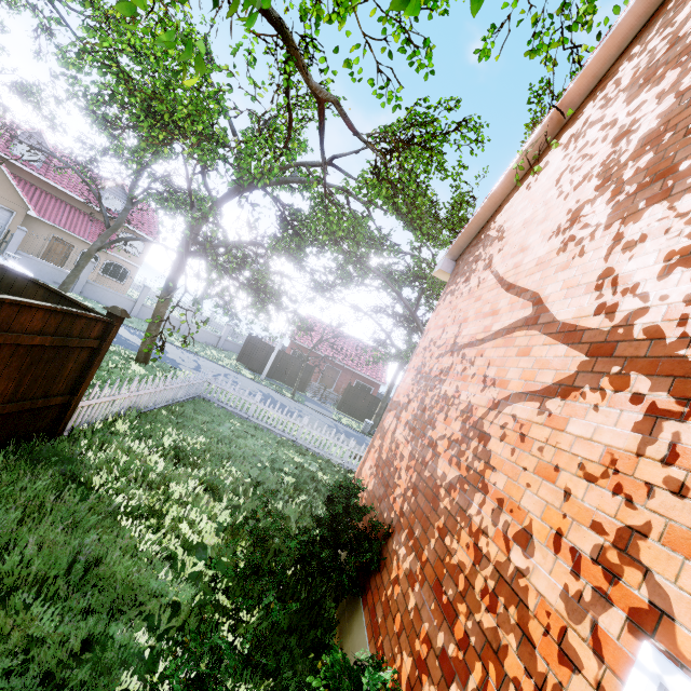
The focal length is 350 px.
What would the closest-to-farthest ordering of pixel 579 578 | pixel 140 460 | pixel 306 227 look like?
pixel 579 578 → pixel 140 460 → pixel 306 227

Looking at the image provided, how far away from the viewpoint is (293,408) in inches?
825

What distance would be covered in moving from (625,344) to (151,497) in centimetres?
647

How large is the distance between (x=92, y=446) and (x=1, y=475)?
5.49 feet

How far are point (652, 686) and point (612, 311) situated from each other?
223 cm

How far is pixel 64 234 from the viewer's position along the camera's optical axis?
91.7ft

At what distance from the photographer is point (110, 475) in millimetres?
5793

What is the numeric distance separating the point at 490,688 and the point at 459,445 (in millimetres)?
2097

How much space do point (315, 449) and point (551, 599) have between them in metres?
11.6

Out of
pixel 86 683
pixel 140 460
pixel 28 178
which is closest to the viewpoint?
pixel 86 683

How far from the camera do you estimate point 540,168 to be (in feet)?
18.5

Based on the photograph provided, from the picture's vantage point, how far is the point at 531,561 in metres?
2.29

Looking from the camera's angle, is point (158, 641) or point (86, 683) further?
point (158, 641)

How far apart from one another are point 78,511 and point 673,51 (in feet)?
27.8

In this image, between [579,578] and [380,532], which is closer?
[579,578]

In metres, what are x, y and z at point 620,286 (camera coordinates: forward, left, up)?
(2.72, -2.16, 0.46)

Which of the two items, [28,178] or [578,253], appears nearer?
[578,253]

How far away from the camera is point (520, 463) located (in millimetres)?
2836

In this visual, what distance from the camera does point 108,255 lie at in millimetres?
32062

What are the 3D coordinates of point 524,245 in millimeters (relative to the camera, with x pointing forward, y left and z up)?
(4891, -2529, 1414)

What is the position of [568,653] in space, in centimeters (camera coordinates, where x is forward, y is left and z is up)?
(181, -117, -162)

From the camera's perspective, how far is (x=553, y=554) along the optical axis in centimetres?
217

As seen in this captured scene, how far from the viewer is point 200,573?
4.52m
